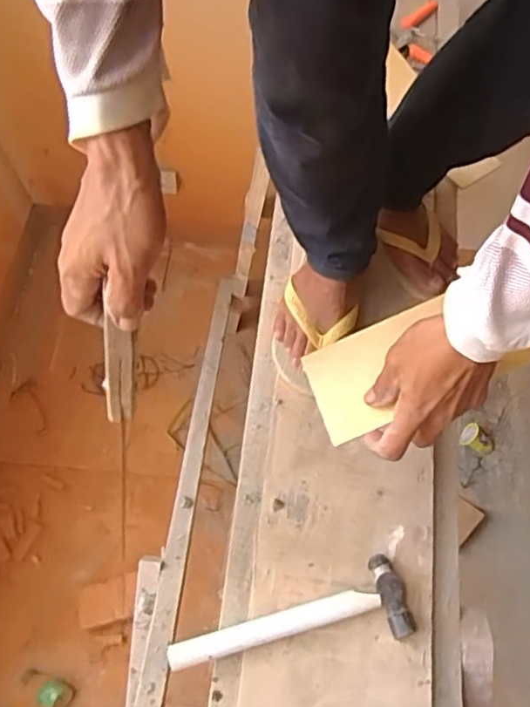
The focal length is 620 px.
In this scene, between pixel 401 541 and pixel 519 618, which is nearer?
pixel 401 541

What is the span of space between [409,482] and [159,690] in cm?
51.0

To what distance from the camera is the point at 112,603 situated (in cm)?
159.8

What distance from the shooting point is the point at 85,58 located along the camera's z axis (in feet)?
1.317

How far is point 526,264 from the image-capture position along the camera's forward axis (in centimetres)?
37.1

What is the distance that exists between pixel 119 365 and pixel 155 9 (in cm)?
24.8

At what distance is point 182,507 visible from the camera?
116.6 cm

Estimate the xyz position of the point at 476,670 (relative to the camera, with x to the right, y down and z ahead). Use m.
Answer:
(0.240, 0.360, 0.648)

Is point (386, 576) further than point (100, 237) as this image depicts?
Yes

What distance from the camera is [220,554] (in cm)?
161.8

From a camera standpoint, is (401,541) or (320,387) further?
(401,541)

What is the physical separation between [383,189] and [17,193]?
4.858 ft

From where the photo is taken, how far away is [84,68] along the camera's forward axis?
1.326ft

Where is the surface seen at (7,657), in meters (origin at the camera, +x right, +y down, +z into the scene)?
(-0.603, 0.736, 1.537)

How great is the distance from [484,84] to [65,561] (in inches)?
59.47

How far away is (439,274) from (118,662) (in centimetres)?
125.2

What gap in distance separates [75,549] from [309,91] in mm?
1466

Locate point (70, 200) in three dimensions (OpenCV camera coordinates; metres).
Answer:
(-0.592, -0.471, 2.090)

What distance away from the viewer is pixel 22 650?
1.541 m

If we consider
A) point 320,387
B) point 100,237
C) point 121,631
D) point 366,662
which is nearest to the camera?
point 100,237

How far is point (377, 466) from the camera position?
2.409 feet

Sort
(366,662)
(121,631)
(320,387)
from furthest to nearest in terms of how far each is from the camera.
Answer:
1. (121,631)
2. (366,662)
3. (320,387)

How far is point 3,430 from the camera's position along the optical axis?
1.804 m
